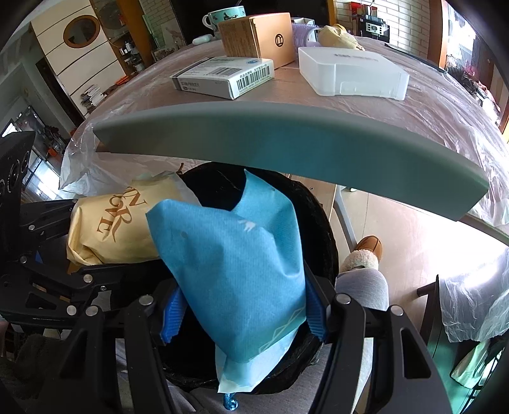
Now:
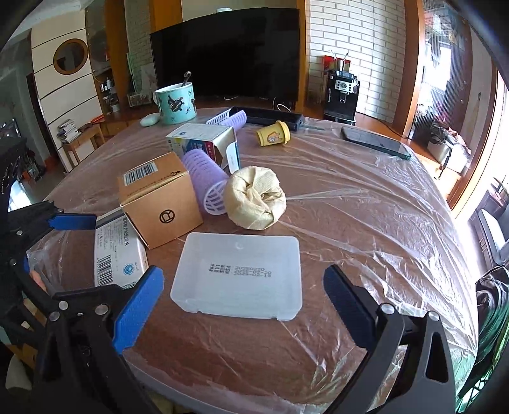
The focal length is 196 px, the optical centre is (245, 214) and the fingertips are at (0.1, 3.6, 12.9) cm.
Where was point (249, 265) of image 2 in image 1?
[362, 56]
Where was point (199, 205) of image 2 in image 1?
[295, 46]
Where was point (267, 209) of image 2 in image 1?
[357, 46]
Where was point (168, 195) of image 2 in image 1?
[281, 23]
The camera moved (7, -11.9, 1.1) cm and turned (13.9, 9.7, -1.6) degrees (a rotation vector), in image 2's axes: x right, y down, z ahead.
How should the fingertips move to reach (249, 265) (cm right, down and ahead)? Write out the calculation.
Same point in image 1: (362, 56)
Lens distortion: too large to triangulate
Depth by eye ~ 11.7 cm
Right of the camera = (x - centre x) * depth / focal length = (249 - 245) * 11.7 / 196 = 0.2 cm
Down from the camera = (y - centre y) * depth / focal length = (265 - 214) * 11.7 / 196 = 3.0 cm
Offset = (right, down, depth) - fingertips = (0.2, 3.0, 11.7) - (0.1, 3.6, 12.9) = (0.1, -0.6, -1.2) cm
Would the fingertips close on that exact spot? yes
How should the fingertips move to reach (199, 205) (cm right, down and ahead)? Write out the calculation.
Same point in image 1: (295, 46)
Lens distortion: too large to triangulate
Depth by eye ~ 17.2 cm
Right of the camera = (x - centre x) * depth / focal length = (199 - 245) * 17.2 / 196 = -4.0 cm
Down from the camera = (y - centre y) * depth / focal length = (205 - 214) * 17.2 / 196 = -0.8 cm
Offset = (right, down, depth) - fingertips = (-4.0, -0.8, 17.2) - (0.1, 3.6, 12.9) = (-4.1, -4.4, 4.3) cm
Would the fingertips close on that exact spot? no
